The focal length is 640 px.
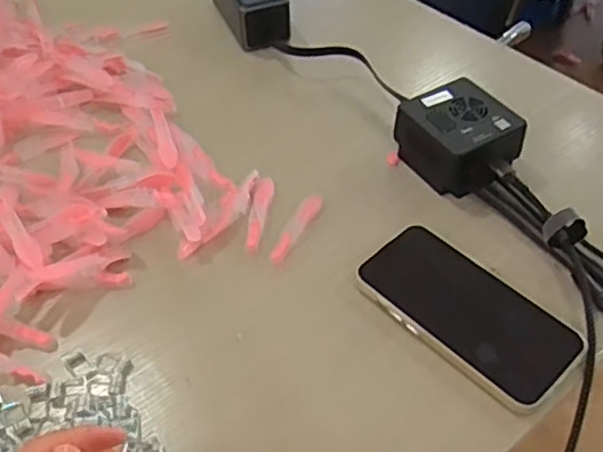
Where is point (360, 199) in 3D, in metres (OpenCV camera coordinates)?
(0.046, -0.021, 0.507)

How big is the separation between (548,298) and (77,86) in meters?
0.444

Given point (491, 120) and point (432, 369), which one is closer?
point (432, 369)

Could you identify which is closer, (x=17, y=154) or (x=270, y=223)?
(x=270, y=223)

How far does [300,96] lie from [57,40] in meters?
0.261

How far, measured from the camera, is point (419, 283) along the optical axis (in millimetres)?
438

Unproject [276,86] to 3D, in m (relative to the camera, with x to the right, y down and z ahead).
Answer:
(-0.024, -0.134, 0.618)

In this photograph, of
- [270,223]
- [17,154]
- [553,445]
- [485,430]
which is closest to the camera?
[485,430]

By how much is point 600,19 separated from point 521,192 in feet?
5.752

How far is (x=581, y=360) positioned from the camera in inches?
15.92

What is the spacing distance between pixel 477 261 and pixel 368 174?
0.398 ft

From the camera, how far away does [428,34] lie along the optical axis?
69.4 cm

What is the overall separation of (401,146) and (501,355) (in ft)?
0.651

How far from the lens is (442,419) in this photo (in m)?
0.387

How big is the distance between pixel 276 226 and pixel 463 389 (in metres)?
0.181

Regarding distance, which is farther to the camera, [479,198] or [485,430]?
[479,198]

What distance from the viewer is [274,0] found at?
2.059 ft

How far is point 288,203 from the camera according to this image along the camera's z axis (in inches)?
20.01

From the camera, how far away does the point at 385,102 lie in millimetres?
591

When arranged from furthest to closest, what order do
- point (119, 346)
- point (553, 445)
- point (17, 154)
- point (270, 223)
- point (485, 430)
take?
point (553, 445) → point (17, 154) → point (270, 223) → point (119, 346) → point (485, 430)

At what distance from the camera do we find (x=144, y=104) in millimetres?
593

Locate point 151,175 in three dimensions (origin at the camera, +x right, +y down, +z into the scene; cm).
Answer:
(-12.2, -4.1, 52.1)

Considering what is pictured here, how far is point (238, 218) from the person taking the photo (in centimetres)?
49.2
